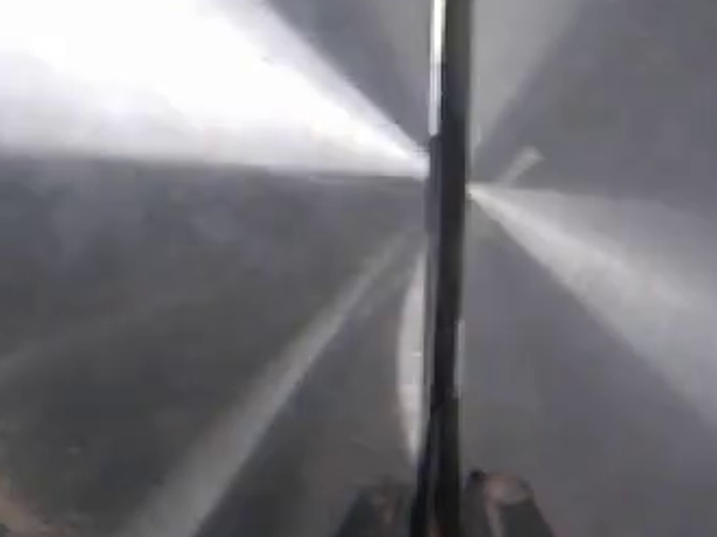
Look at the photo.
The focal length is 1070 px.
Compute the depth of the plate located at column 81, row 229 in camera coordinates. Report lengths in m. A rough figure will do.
0.21 m
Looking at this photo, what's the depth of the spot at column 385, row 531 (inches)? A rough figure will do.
4 in
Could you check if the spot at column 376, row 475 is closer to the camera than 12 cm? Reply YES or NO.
NO
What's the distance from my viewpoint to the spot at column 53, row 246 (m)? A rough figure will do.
0.21 m
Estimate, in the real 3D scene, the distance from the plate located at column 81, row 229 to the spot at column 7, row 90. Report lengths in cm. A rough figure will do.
3 cm
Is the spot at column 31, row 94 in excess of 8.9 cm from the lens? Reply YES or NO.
YES
